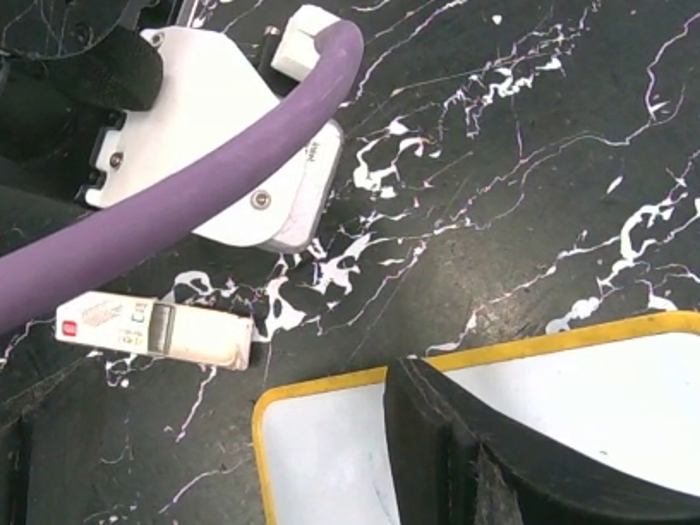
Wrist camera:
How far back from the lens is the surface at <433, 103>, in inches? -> I'd say 14.0 inches.
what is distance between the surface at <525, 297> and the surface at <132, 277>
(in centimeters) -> About 20.7 centimeters.
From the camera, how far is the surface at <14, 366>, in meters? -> Close to 0.368 meters.
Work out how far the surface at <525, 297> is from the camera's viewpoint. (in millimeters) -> Depth: 335 millimeters.
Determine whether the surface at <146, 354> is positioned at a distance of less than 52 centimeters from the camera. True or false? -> True
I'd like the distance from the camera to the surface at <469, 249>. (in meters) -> Roughly 0.342 meters.
